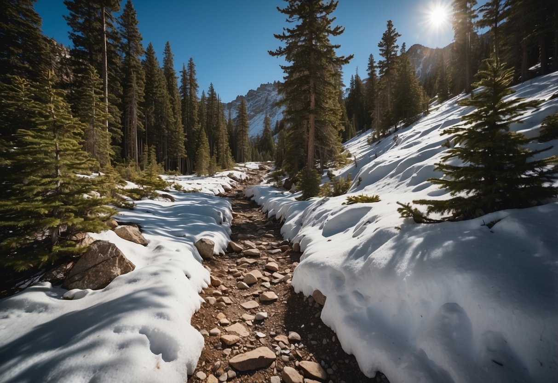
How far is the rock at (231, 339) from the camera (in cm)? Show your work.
Opposite edges: (219, 339), (240, 339)
Real span ≈ 34.9 cm
Span in pixels = 240 - 219 = 21 px
Focal length ≈ 210 px
Depth = focal length × real span / span in pixels = 210 × 34.9 / 21 = 349.0 cm
